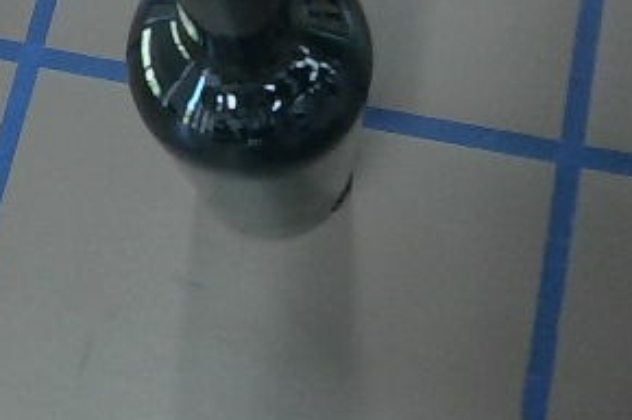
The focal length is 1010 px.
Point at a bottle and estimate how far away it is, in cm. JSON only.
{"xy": [247, 59], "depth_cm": 24.6}
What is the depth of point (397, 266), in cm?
41.8
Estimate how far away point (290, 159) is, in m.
0.282
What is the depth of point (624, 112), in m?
0.424
